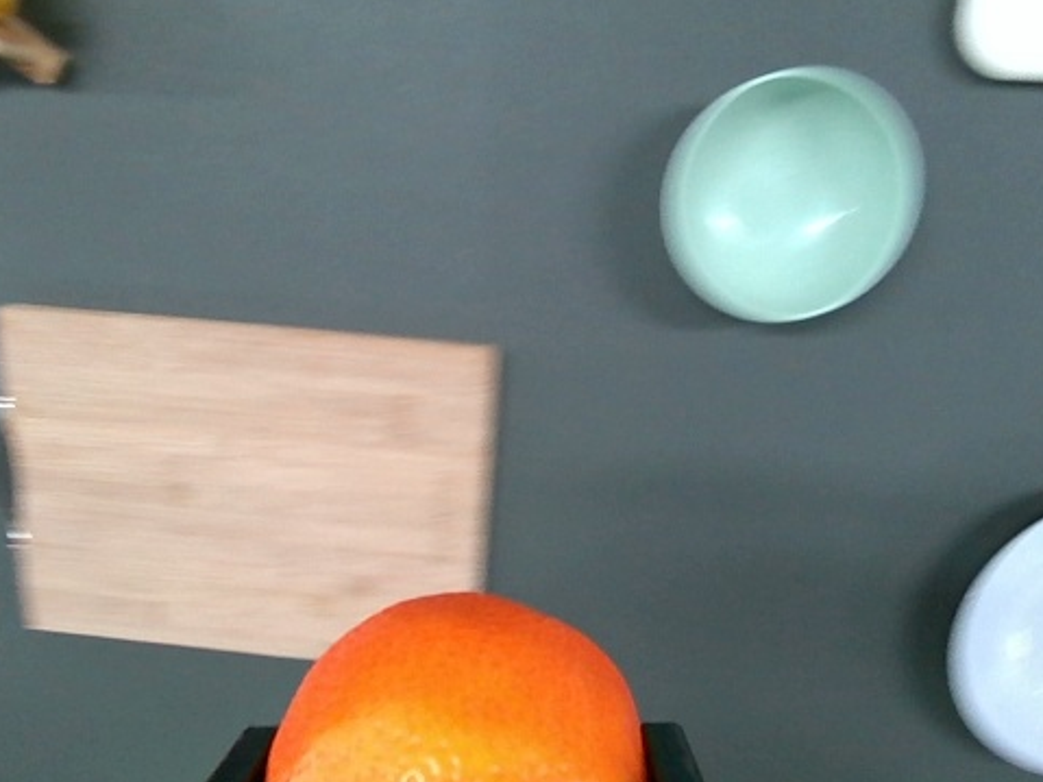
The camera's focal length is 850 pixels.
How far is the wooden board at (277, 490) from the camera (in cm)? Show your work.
Actual span ≈ 33.3 cm
Edge pixels: (14, 468), (489, 509)
Apparent span = sqrt((489 - 14)^2 + (509 - 468)^2) = 477 px
Depth = focal length * actual span / apparent span = 850 * 33.3 / 477 = 59.3 cm
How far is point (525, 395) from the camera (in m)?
0.56
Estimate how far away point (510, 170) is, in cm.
52.2
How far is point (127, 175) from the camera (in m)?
0.53
